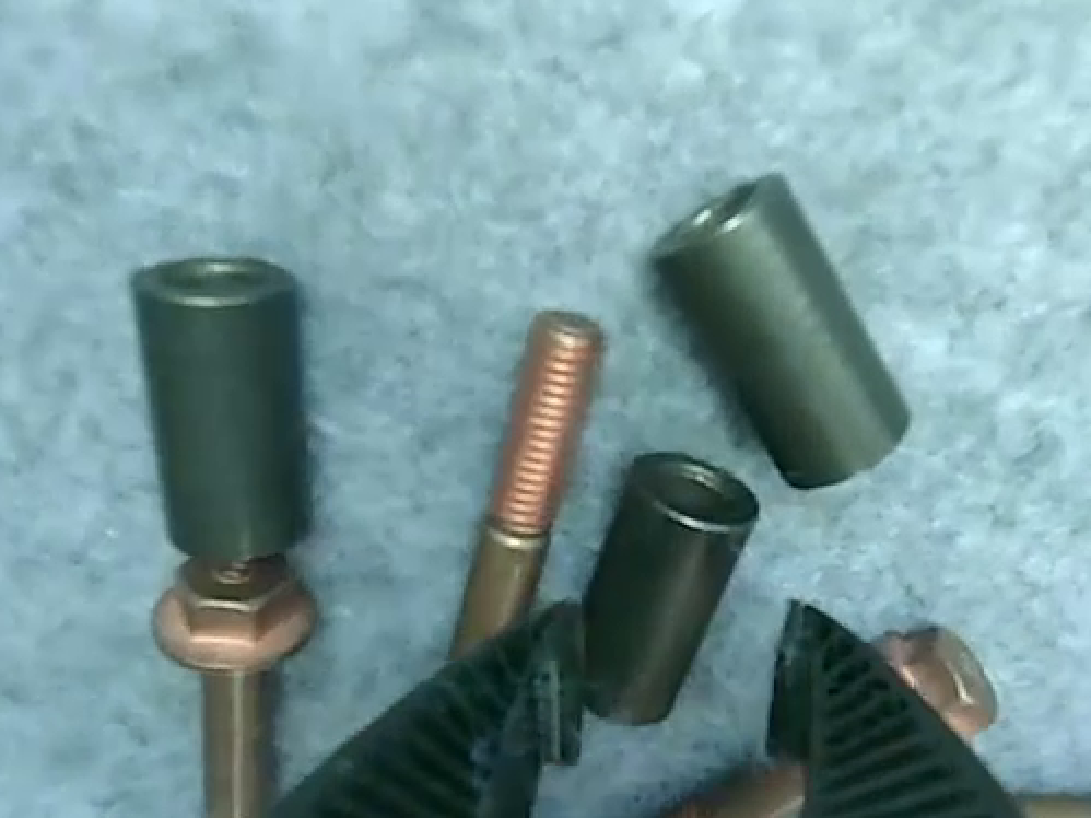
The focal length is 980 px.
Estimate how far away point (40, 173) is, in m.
0.119
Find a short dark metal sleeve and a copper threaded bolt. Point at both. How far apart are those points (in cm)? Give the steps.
Short dark metal sleeve: at (667, 585), depth ≈ 12.5 cm
Copper threaded bolt: at (521, 475), depth ≈ 12.7 cm
Offset across the image ≈ 2.3 cm
Depth offset = 12.7 - 12.5 = 0.2 cm
Distance = √(offset across the image² + depth offset²) = √(2.3² + 0.2²) = 2.3 cm
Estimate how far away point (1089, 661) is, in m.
0.146
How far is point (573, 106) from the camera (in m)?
0.114
